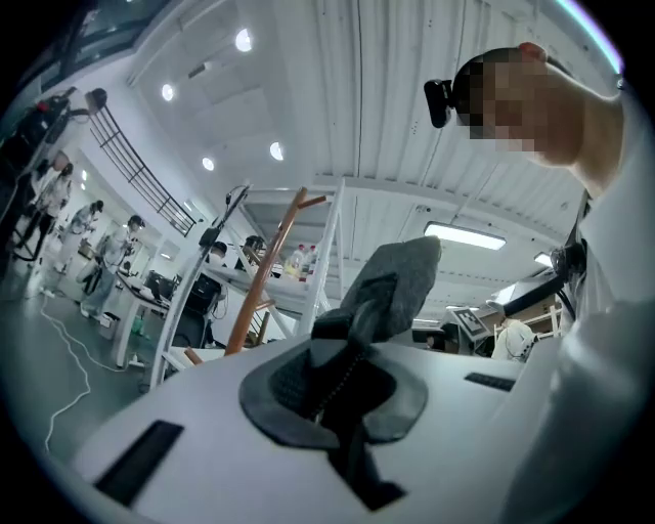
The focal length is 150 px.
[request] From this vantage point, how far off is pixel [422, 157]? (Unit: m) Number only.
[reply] 1.191
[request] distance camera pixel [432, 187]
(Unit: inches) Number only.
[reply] 56.8
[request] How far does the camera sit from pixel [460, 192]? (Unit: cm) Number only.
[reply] 136.7
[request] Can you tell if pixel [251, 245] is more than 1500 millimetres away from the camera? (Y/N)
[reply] N.
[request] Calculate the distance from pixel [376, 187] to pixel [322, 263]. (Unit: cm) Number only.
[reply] 135.6
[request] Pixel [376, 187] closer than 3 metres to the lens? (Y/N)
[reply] Y.
